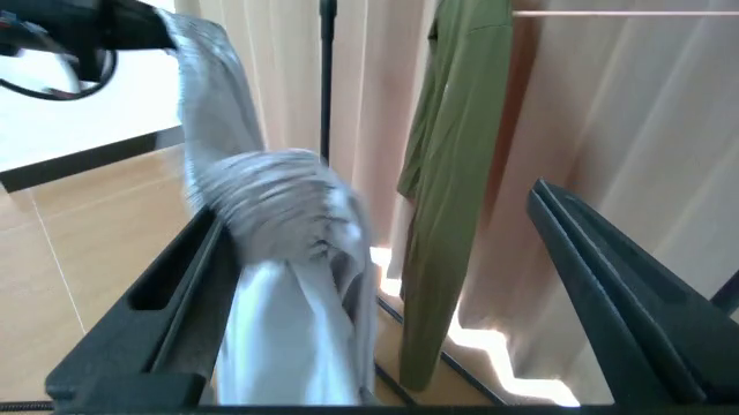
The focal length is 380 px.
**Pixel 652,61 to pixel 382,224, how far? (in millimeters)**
759 mm.

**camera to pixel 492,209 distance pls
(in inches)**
31.1 in.

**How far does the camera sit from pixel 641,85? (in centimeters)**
51.6 cm.

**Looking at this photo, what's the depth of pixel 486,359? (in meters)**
0.957 m.

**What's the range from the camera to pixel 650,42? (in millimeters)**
488 mm.

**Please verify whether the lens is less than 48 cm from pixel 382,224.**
No.

